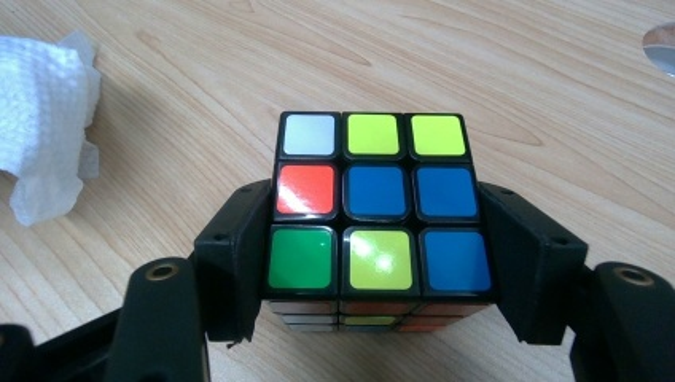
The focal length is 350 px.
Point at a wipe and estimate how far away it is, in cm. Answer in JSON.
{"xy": [50, 77], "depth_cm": 13.4}
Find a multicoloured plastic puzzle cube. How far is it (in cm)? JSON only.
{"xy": [378, 266], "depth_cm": 7.4}
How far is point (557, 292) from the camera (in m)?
0.063
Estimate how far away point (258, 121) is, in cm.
18.1
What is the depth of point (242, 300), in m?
0.066
